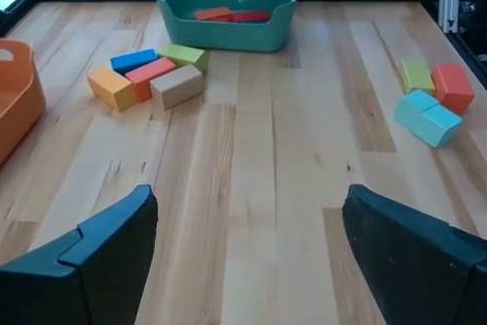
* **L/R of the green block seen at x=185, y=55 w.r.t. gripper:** left
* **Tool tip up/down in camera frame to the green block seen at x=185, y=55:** up
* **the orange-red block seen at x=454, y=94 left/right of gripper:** right
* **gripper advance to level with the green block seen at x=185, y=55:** 365 millimetres
